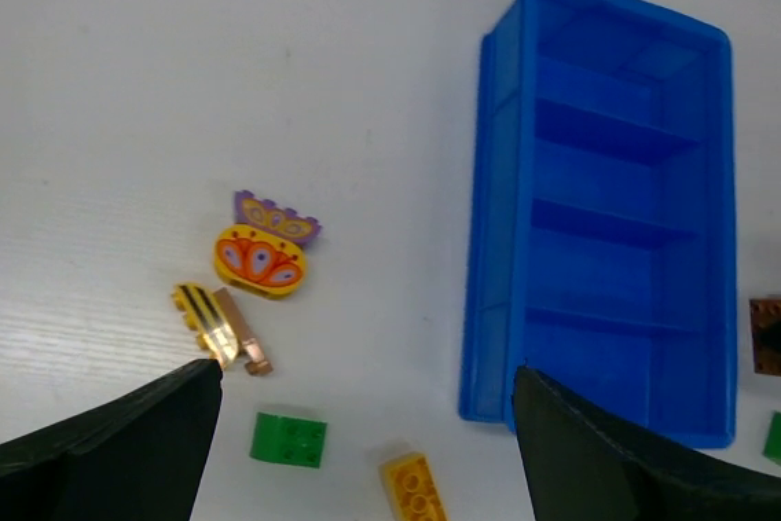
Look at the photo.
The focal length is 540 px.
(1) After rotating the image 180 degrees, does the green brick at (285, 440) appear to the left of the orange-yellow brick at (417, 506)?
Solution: No
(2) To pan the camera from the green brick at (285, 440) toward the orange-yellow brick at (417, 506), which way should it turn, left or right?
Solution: Right
